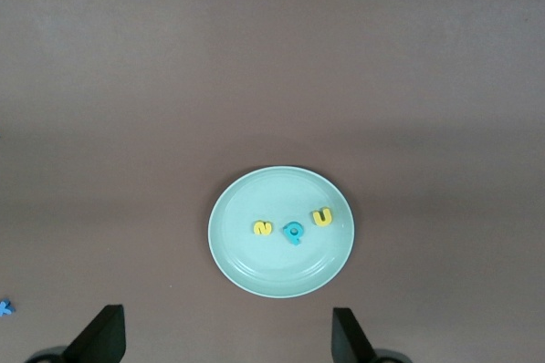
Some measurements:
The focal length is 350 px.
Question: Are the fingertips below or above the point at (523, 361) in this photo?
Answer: above

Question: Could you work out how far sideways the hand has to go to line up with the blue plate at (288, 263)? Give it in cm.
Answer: 6.2cm to the right

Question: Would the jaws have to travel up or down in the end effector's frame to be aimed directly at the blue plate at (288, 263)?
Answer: down

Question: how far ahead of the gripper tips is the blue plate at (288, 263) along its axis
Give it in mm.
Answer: 344mm

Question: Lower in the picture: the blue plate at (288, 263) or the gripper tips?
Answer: the gripper tips

